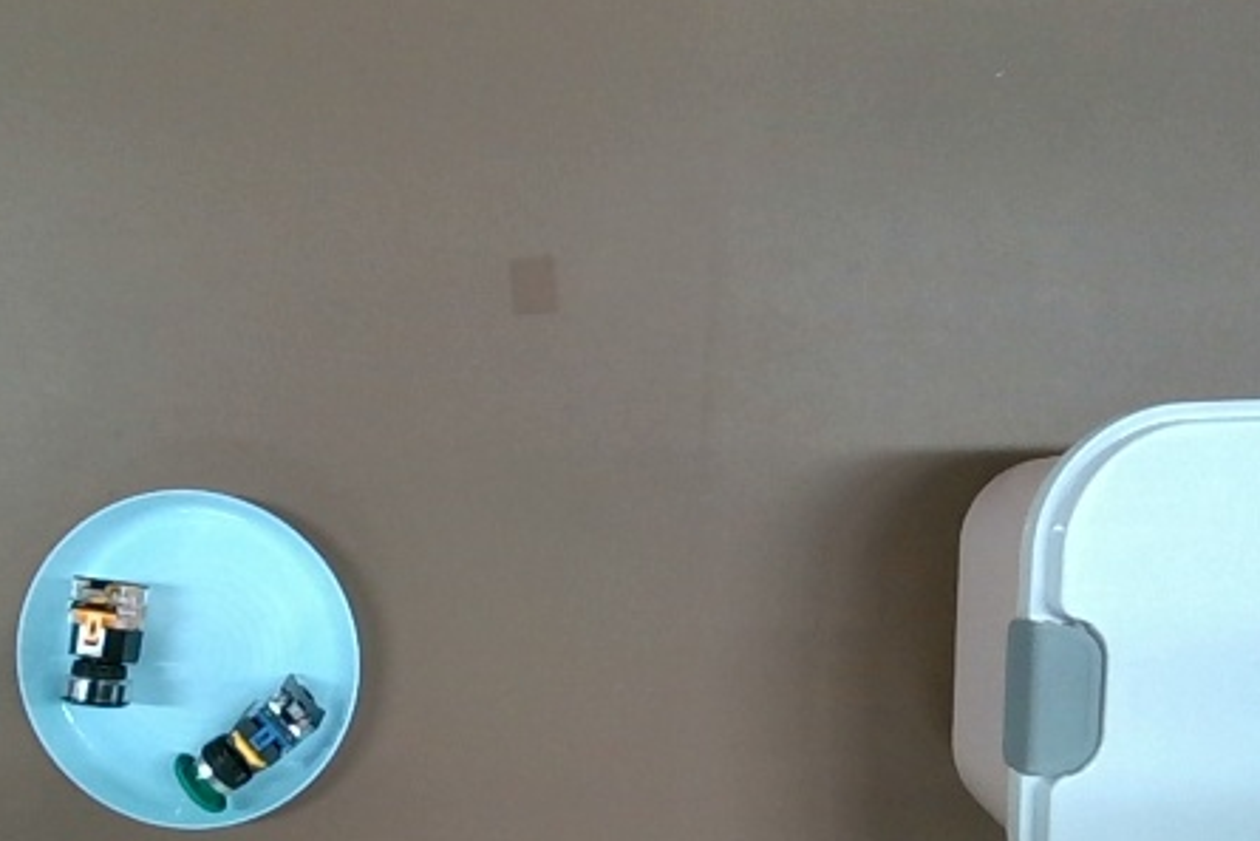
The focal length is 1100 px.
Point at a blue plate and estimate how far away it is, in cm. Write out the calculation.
Pixel: (250, 610)
Edge pixels: (18, 659), (358, 659)
Span in the image = 358 − 18 = 340 px
Physical span ≈ 18.5 cm
Distance from the camera = focal length × physical span ÷ span in the image = 1100 × 18.5 ÷ 340 = 59.9 cm
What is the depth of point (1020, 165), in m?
0.570
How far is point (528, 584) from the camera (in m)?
0.599
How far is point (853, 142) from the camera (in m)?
0.569
